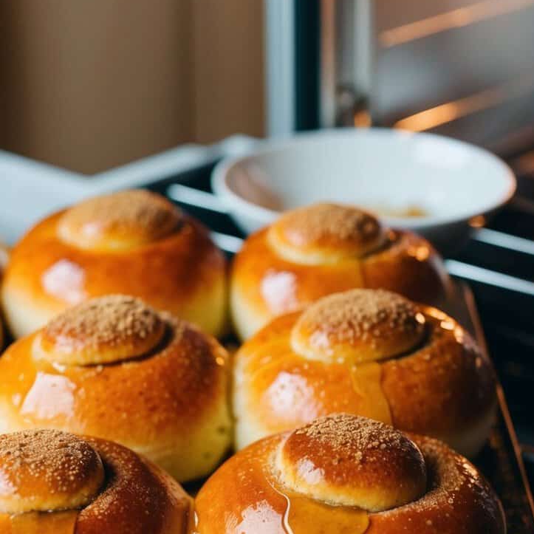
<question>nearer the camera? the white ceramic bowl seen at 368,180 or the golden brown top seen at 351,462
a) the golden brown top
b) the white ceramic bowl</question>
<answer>a)</answer>
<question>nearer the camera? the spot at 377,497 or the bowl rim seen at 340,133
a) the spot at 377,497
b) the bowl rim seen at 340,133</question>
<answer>a)</answer>
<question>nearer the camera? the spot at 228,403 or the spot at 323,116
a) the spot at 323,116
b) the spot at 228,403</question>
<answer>b)</answer>
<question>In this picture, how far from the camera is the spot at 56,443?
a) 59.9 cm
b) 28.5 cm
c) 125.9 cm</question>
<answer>a)</answer>
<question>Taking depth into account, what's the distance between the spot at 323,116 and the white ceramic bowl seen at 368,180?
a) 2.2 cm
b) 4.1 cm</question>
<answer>b)</answer>
